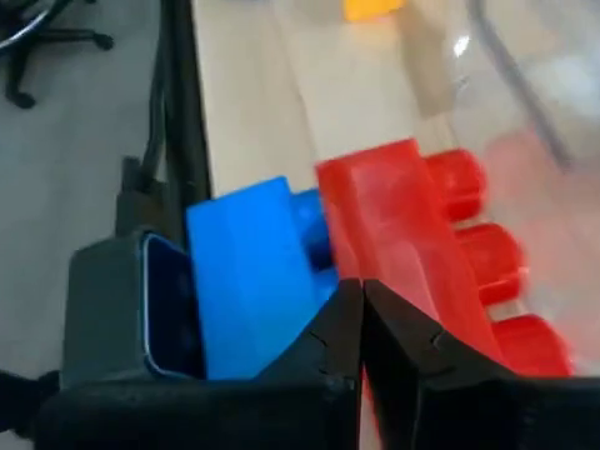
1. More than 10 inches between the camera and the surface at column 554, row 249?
No
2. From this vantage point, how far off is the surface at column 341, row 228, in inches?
I'd estimate 5.1 inches.
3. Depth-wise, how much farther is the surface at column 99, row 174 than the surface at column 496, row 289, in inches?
Around 51.6 inches, I think.
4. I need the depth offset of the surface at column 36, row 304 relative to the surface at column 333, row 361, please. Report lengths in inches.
Estimated 46.7 inches.
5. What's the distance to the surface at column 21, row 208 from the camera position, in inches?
The camera is 57.0 inches from the surface at column 21, row 208.
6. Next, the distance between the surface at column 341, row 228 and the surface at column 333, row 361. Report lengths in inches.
I'd say 2.7 inches.
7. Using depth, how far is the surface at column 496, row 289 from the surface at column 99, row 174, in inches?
My estimate is 59.9 inches.
